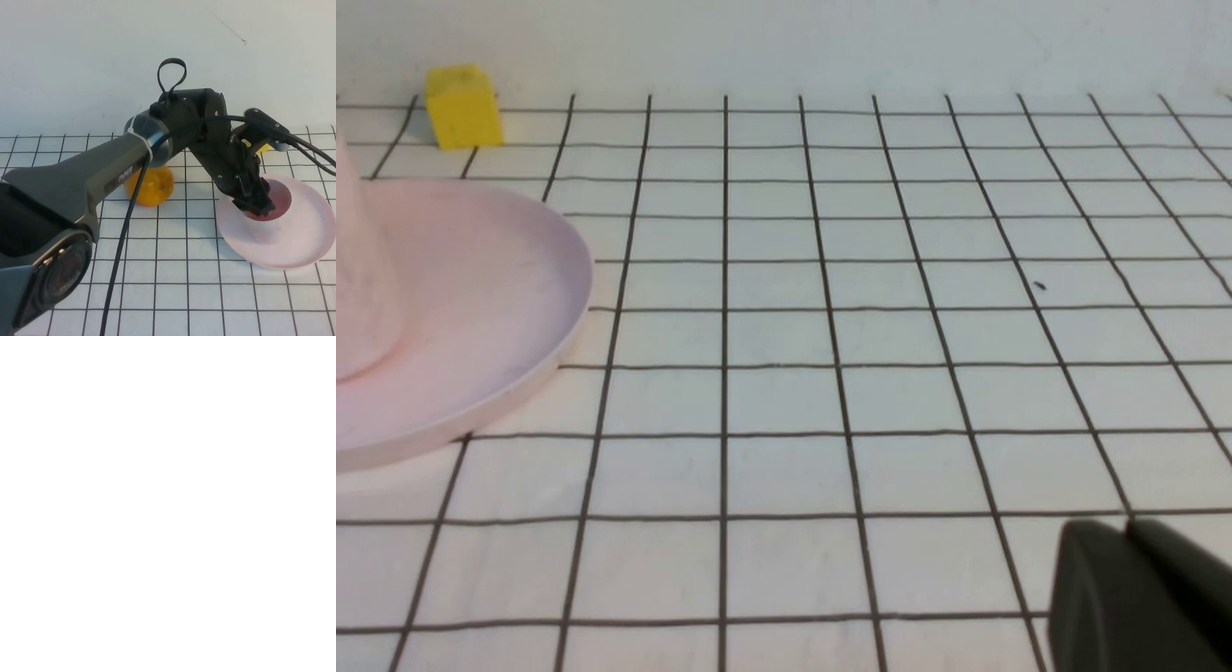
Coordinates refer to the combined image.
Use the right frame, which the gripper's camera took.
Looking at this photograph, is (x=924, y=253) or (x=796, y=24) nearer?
(x=924, y=253)

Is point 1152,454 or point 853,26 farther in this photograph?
point 853,26

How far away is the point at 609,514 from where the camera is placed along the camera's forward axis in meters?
0.334

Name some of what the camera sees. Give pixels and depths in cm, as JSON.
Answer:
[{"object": "gridded table", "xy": [896, 351], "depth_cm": 40.7}, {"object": "yellow block", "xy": [459, 107], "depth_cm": 51.3}]

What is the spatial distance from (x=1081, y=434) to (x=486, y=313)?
283mm

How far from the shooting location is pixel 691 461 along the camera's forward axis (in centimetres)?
35.5

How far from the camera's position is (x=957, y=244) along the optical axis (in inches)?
18.88

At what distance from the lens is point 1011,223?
49.9cm

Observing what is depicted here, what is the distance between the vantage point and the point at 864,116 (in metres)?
0.591

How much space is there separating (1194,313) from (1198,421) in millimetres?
81

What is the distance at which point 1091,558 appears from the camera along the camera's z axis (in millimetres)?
101

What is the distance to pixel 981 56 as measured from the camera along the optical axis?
59.5cm

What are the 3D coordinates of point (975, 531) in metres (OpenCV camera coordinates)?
(0.080, 0.073, 0.335)

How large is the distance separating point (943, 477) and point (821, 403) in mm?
63

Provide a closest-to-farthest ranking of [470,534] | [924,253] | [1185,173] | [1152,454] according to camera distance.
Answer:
[470,534] < [1152,454] < [924,253] < [1185,173]

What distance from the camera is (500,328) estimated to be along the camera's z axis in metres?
0.404

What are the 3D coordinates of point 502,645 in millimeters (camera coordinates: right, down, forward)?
(-94, 104, 295)

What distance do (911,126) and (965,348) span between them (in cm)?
23.0
